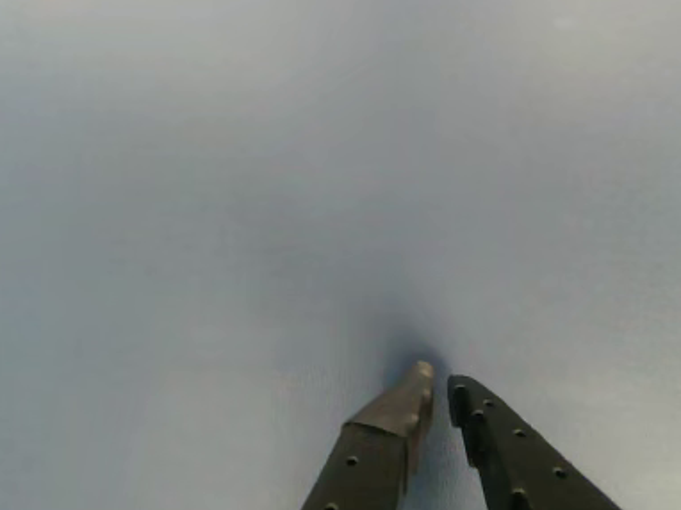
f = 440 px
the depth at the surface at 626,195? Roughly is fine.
Approx. 11 cm
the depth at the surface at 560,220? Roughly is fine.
Approx. 12 cm
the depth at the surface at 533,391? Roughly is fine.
Approx. 12 cm
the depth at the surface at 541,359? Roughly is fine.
Approx. 12 cm
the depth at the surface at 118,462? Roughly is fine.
Approx. 13 cm
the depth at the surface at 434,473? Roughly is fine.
Approx. 12 cm
